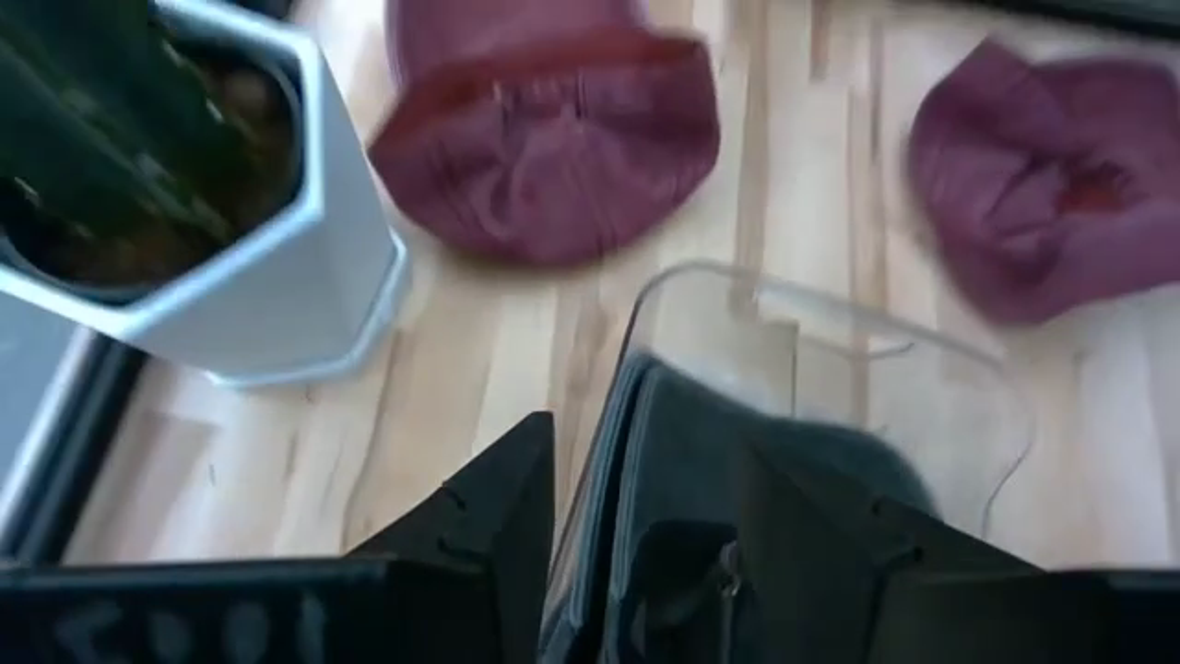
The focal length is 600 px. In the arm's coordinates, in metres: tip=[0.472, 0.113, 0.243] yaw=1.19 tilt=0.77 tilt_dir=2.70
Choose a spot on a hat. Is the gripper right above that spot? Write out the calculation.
Hat: pixel (812, 469)
Going straight down, the gripper lands at: (603, 532)
Gap right in the picture ≈ 0.019 m
Gap up in the picture ≈ -0.010 m (measured in the arm's xy plane; from this camera angle, the point appears above the landing spot)
Picture right, in the arm's axes = (cos(yaw), sin(yaw)) = (cos(1.19), sin(1.19)) = (0.372, 0.928)
Picture up, in the arm's axes = (-sin(yaw), cos(yaw)) = (-0.928, 0.372)
Move = gap right × picture right + gap up × picture up = 0.019 × (0.372, 0.928) + (-0.010) × (-0.928, 0.372) = (0.016, 0.014) m
Target = tip + move = (0.472, 0.113) + (0.016, 0.014) = (0.488, 0.127) m
Length of the move = √(0.016² + 0.014²) = 0.021 m
Lined up (within 0.02 m)? 0.021 ≥ 0.02, so no
